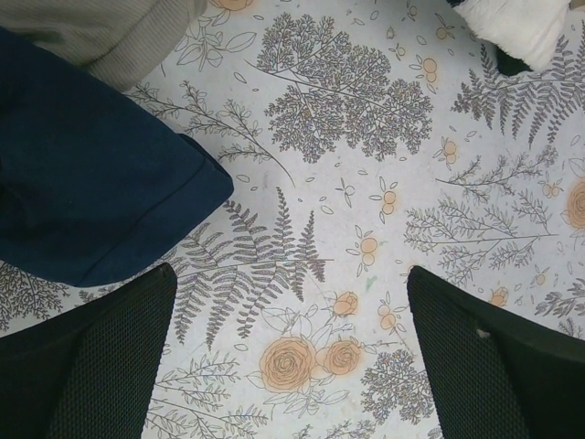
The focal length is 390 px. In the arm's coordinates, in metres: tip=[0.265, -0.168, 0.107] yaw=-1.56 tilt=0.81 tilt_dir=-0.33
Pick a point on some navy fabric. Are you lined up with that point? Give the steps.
Navy fabric: pixel (53, 174)
Spot straight below the gripper: (240, 235)
Error right in the picture ≈ -0.095 m
Error up in the picture ≈ 0.038 m
Picture right, in the arm's axes = (cos(yaw), sin(yaw)) = (cos(-1.56), sin(-1.56)) = (0.011, -1.000)
Picture up, in the arm's axes = (-sin(yaw), cos(yaw)) = (1.000, 0.011)
Move = error right * picture right + error up * picture up = -0.095 * (0.011, -1.000) + 0.038 * (1.000, 0.011) = (0.037, 0.095) m
Goal = tip + move = (0.265, -0.168) + (0.037, 0.095) = (0.302, -0.073) m
Distance to move = sqrt(0.037^2 + 0.095^2) = 0.102 m
Lined up (within 0.02 m)? 0.102 >= 0.02, so no
